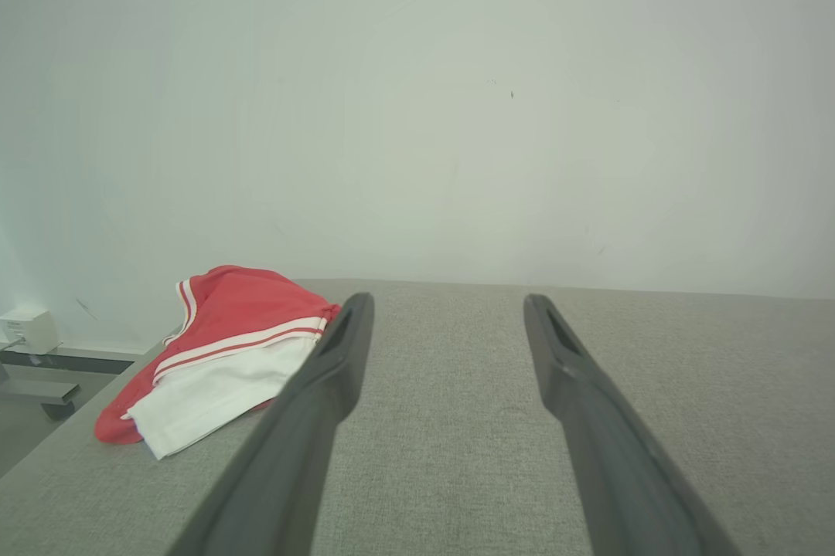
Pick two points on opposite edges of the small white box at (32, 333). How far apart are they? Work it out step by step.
Real size ≈ 11.7 cm
Edge pixels: (20, 306), (42, 354)
Apparent size = √((42 - 20)² + (354 - 306)²) = 53 px
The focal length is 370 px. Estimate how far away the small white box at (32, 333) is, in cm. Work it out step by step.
Depth = focal length · real size / apparent size = 370 · 11.7 / 53 = 81.7 cm
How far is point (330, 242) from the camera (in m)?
0.678
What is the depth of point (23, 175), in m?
0.666
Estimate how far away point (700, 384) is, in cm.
31.0
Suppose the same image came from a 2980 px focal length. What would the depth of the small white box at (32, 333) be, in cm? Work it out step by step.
Depth = focal length · real size / apparent size = 2980 · 11.7 / 53 = 657.8 cm
